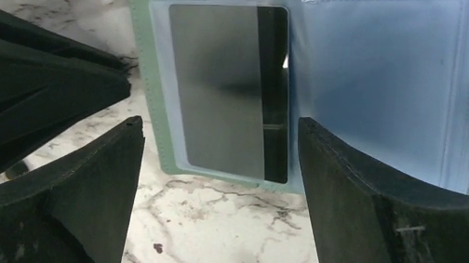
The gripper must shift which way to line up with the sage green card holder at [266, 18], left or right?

right

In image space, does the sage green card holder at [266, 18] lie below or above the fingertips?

above

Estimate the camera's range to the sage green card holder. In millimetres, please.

150 millimetres

